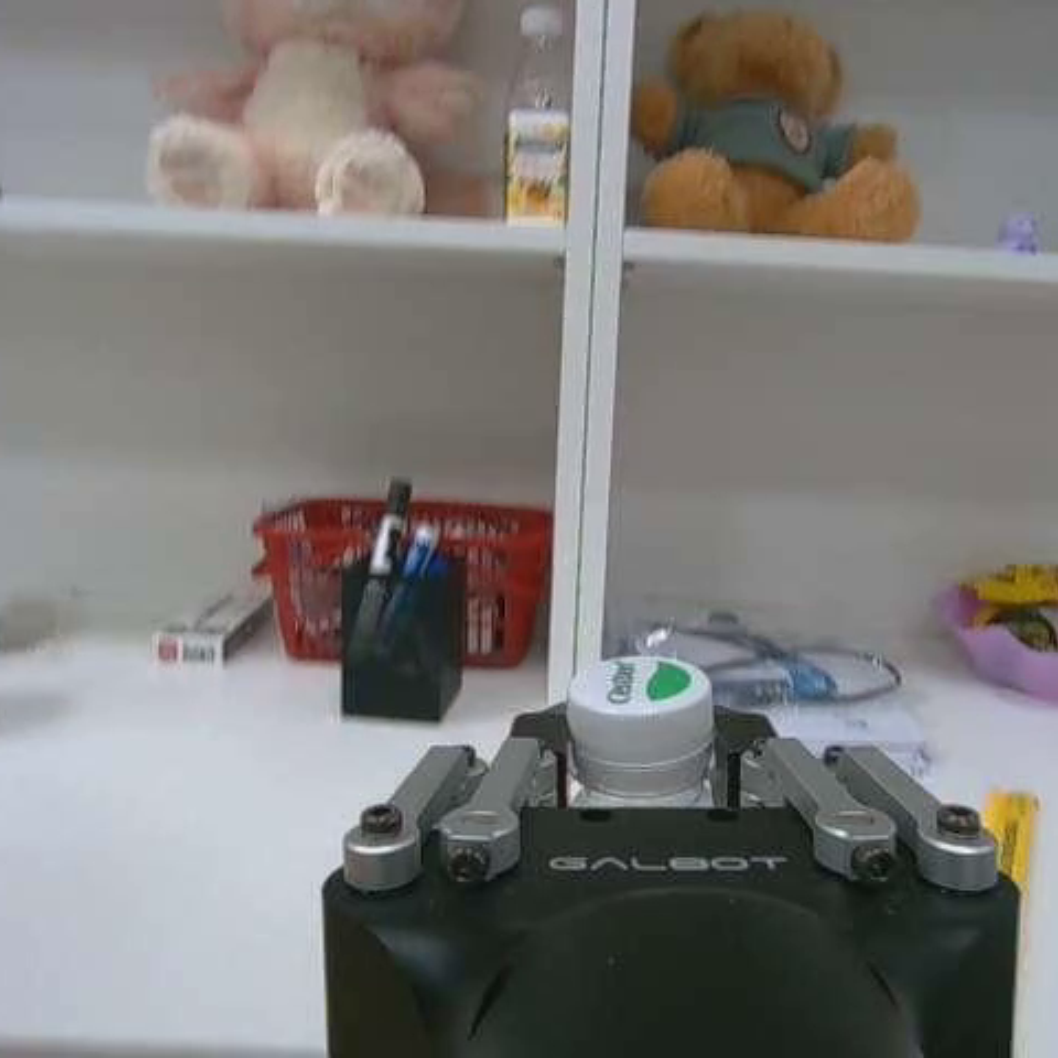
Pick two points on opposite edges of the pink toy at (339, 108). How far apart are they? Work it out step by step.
True span ≈ 23.1 cm
Edges: (175, 108), (472, 108)
Apparent span = 472 - 175 = 297 px
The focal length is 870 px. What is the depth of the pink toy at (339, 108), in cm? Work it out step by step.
Distance = focal length × true span / apparent span = 870 × 23.1 / 297 = 67.7 cm
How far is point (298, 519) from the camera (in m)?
0.795
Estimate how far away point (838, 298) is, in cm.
77.7
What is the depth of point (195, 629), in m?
0.721
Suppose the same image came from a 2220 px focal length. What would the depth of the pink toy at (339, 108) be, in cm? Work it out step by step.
Distance = focal length × true span / apparent span = 2220 × 23.1 / 297 = 172.7 cm
